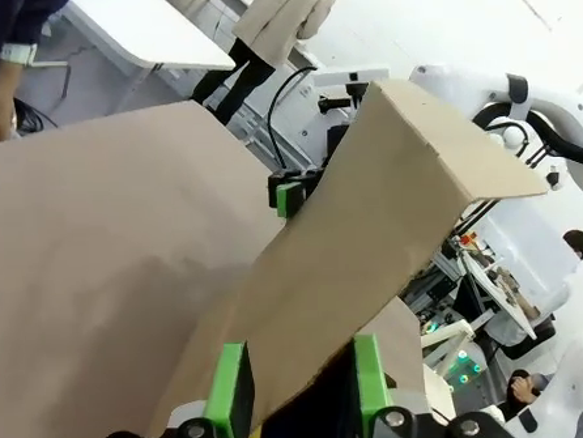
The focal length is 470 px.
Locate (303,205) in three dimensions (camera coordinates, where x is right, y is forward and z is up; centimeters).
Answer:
(0.9, 35.5, 1.0)

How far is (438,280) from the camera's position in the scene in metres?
2.47

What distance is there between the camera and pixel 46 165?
0.41 meters

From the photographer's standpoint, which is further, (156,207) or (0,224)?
(156,207)

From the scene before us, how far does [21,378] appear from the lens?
0.835 feet

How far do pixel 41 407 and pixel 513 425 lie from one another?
76.3 cm

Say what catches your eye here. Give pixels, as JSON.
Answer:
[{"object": "lid", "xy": [375, 215]}]

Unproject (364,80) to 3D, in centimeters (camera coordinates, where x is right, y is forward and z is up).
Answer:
(7.3, 46.2, 14.0)

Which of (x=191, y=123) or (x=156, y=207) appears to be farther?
(x=191, y=123)

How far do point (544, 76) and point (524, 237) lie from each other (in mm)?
2038

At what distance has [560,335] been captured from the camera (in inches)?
133.47

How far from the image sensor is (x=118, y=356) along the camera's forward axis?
329mm

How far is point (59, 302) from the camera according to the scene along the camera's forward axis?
1.054 feet

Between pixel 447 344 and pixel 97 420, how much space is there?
124.9cm

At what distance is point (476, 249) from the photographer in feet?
8.36

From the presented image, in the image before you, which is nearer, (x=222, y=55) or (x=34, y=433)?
(x=34, y=433)

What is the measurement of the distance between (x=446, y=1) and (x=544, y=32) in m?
0.89

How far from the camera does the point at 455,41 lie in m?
3.65
